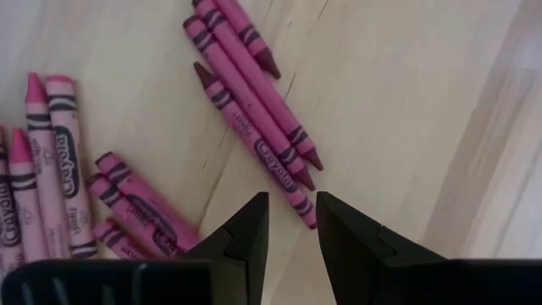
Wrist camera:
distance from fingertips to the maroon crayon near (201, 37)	0.078 m.
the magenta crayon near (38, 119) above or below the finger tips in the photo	Above.
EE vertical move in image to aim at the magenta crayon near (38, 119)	Up.
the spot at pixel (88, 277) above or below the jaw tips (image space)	Below.
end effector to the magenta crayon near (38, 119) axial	0.009 m.
